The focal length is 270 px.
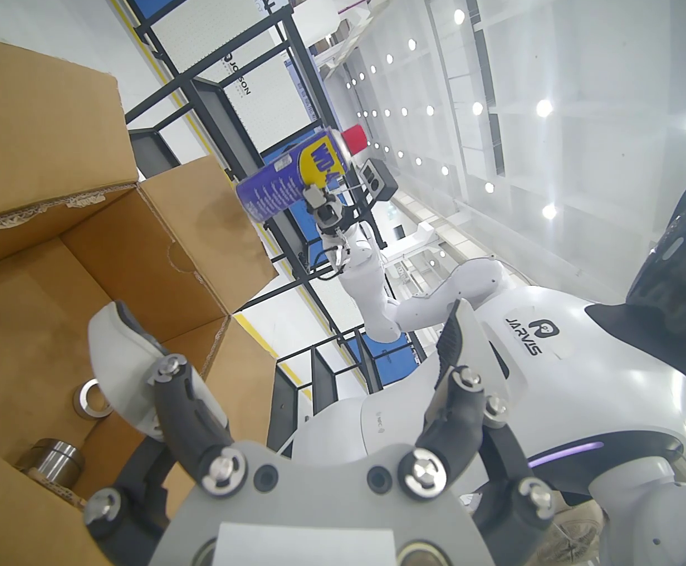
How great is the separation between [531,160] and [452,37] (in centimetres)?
258.9

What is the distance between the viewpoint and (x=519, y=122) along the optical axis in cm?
460.8

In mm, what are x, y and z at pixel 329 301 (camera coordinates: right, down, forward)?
(-182, 239, 3525)

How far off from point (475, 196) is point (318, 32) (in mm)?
4438

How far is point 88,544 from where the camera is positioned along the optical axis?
127 mm

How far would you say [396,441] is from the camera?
445 mm

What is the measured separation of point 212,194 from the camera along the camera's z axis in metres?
0.402

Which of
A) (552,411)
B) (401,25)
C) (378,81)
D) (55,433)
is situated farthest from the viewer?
(378,81)

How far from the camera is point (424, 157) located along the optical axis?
6.814 meters

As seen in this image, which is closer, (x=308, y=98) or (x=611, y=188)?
(x=308, y=98)

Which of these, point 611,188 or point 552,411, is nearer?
point 552,411

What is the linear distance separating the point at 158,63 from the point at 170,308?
9.616 feet

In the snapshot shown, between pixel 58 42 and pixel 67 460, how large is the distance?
2.108m

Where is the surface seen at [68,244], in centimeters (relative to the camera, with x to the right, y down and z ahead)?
(-38.3, -5.5, 33.0)

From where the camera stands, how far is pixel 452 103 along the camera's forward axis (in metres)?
5.455

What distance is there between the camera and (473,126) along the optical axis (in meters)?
5.334

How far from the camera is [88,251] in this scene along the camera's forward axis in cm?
33.7

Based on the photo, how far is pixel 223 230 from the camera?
412 millimetres

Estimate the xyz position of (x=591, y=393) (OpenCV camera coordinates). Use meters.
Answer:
(0.287, 0.127, 0.303)

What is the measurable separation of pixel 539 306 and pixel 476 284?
169 millimetres

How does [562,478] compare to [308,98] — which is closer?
[562,478]

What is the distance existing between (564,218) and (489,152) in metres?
1.837

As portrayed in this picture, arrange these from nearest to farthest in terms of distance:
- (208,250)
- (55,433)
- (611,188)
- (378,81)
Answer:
(55,433) → (208,250) → (611,188) → (378,81)
